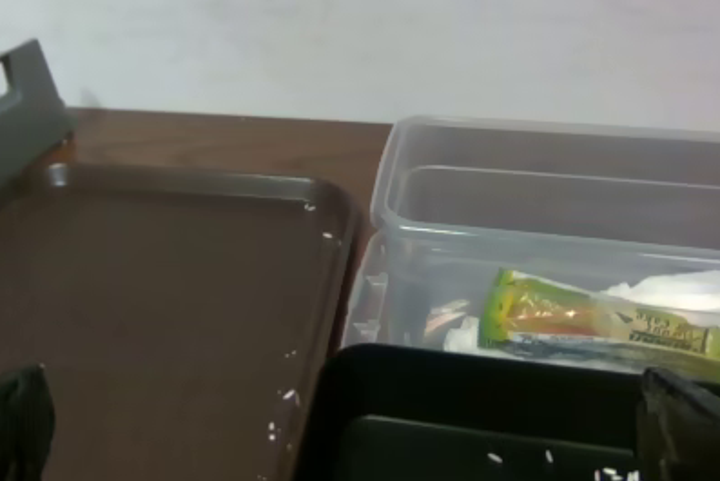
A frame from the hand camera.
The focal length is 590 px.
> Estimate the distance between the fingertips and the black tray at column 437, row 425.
0.214 meters
